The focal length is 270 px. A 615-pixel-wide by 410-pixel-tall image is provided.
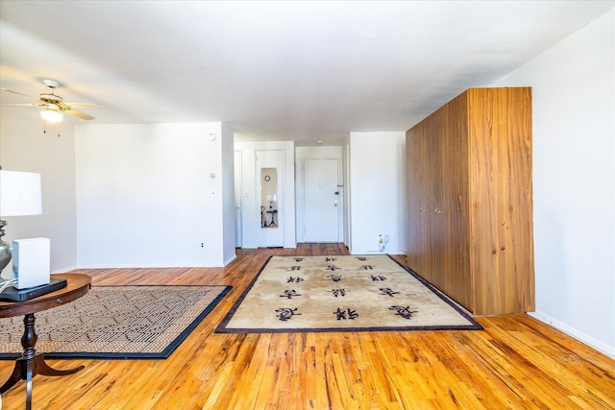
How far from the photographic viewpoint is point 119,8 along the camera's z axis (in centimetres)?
170

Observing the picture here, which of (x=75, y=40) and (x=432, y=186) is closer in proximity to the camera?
(x=75, y=40)

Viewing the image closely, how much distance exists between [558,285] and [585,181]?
88 cm

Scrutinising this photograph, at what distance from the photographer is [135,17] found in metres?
1.80

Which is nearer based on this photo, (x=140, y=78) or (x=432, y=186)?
(x=140, y=78)

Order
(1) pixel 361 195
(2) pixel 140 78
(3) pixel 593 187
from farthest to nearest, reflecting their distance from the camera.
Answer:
(1) pixel 361 195 > (2) pixel 140 78 > (3) pixel 593 187

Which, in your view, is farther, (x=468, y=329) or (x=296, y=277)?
(x=296, y=277)

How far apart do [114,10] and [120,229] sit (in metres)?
3.81

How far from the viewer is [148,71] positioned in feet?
8.49

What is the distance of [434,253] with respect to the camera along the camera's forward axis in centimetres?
327

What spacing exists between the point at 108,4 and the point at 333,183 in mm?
5331

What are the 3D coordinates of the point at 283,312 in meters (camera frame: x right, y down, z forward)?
(-0.23, 1.05, 2.66)

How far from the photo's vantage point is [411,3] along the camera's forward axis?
66.5 inches

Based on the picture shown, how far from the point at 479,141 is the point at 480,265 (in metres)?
1.13

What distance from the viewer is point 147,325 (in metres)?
2.44

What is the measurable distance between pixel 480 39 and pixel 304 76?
150 cm

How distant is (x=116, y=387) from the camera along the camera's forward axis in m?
1.64

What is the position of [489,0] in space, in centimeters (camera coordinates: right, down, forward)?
(113, -127, 168)

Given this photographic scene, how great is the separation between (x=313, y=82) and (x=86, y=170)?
4202 mm

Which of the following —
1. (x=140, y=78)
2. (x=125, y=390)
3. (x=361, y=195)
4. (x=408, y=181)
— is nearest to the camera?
(x=125, y=390)

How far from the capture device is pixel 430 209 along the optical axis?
335 cm

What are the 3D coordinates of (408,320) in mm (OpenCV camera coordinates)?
(912, 1037, 2439)

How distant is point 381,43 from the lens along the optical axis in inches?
84.0
